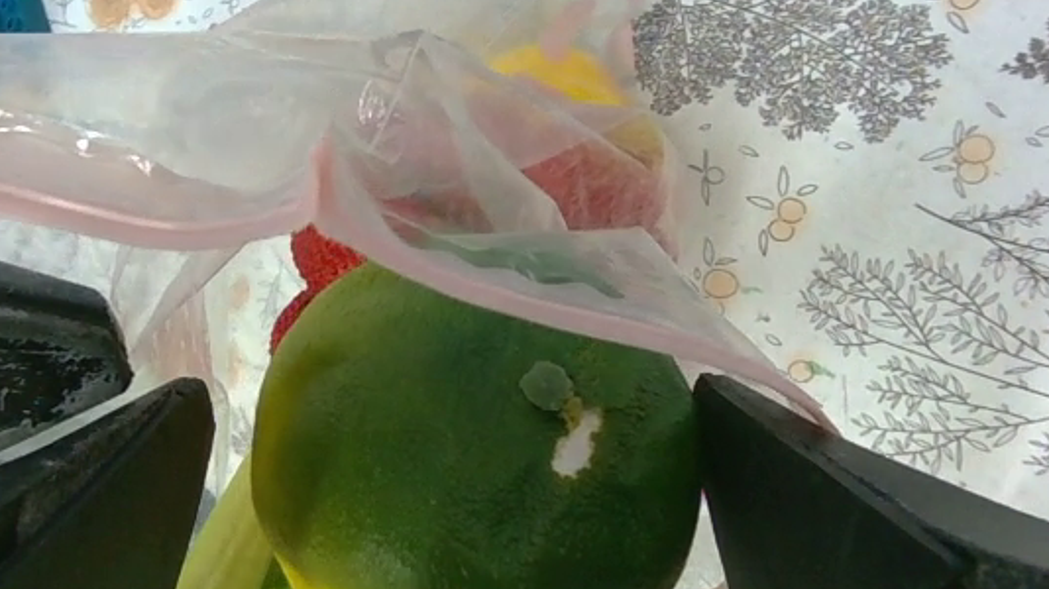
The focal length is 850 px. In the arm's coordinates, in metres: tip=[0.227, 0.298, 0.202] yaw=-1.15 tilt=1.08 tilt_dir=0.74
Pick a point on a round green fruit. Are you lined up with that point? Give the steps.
Round green fruit: pixel (437, 562)
Where the gripper would land if lowered straight down: (449, 398)
Offset right in the image ≈ 0.017 m
Offset up in the image ≈ -0.022 m
Image right, in the arm's axes = (cos(yaw), sin(yaw)) = (cos(-1.15), sin(-1.15)) = (0.408, -0.913)
Image up, in the arm's axes = (-sin(yaw), cos(yaw)) = (0.913, 0.408)
Move = offset right × image right + offset up × image up = 0.017 × (0.408, -0.913) + (-0.022) × (0.913, 0.408) = (-0.013, -0.024) m
Target = tip + move = (0.227, 0.298) + (-0.013, -0.024) = (0.214, 0.274) m
Length of the move = √((-0.013)² + (-0.024)²) = 0.027 m
Lined up (within 0.02 m)? 0.027 ≥ 0.02, so no
